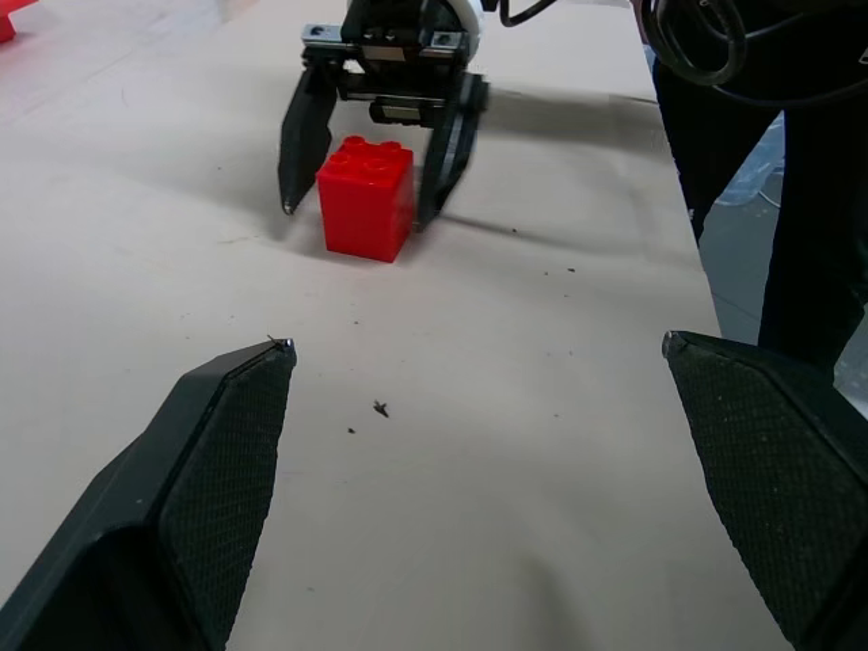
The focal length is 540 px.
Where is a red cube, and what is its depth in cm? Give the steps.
Position in the image: (366, 179)
Endpoints: (366, 143), (366, 257)
Size in the image = 257 - 143 = 114 px
Physical size ≈ 4.7 cm
Depth = focal length · physical size / size in the image = 540 · 4.7 / 114 = 22.3 cm
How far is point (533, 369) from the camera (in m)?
0.194
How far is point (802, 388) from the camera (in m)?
0.071
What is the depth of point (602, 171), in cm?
29.8
